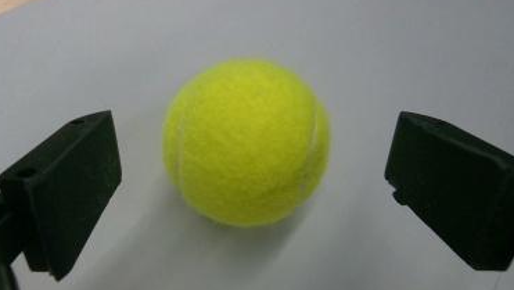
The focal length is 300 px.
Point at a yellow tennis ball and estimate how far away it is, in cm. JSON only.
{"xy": [247, 142], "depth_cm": 9.4}
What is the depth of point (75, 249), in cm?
7.2
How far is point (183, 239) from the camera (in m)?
0.136
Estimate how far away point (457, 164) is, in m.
0.071
